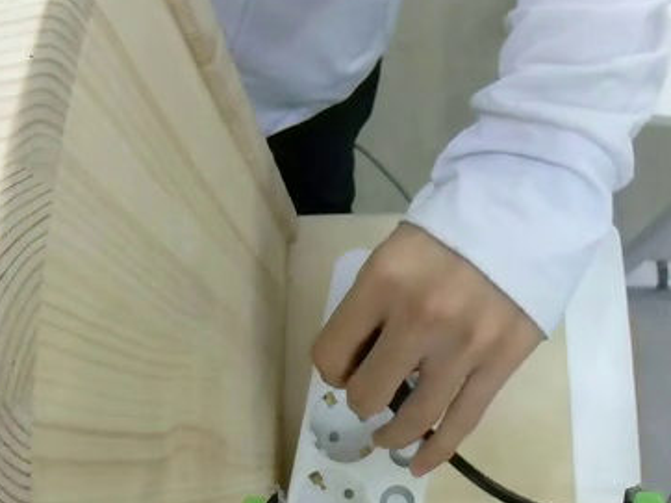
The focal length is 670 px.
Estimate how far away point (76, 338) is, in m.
0.123
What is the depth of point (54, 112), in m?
0.106
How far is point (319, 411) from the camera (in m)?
0.337
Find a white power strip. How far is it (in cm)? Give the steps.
Pixel: (353, 500)
Edges: (293, 472), (422, 497)
Apparent size = √((422 - 293)² + (497 - 472)²) = 131 px
Actual size ≈ 6.7 cm
Distance from the camera = focal length · actual size / apparent size = 670 · 6.7 / 131 = 34.3 cm
